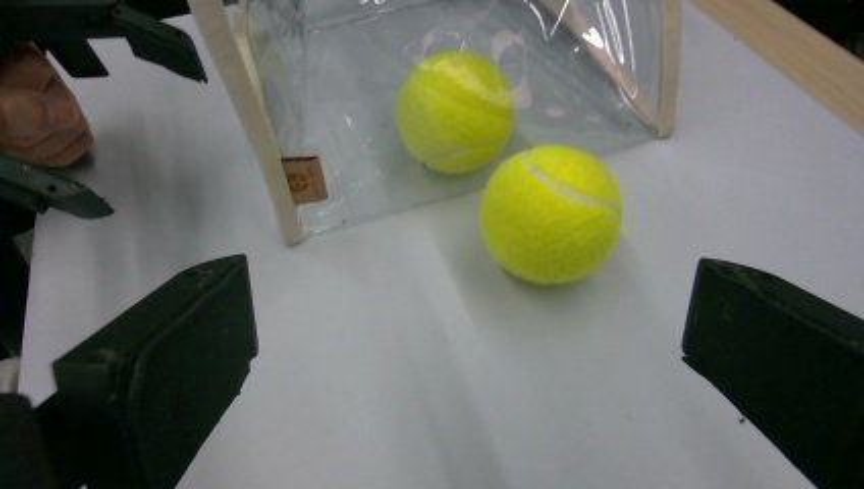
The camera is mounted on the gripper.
- Is the bagged ball's width under 10 cm?
A: Yes
B: No
- A: Yes
- Compute the depth of the bagged ball in camera coordinates.
A: 22.2 cm
B: 63.9 cm
C: 37.7 cm
- A: 22.2 cm
